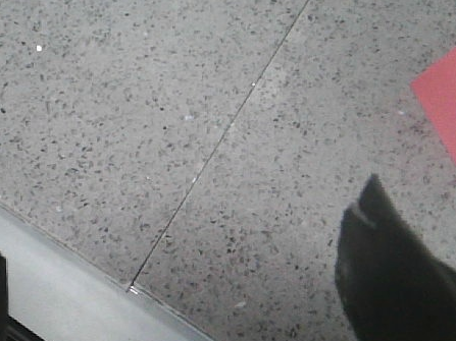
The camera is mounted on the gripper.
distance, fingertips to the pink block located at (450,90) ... 19 centimetres.
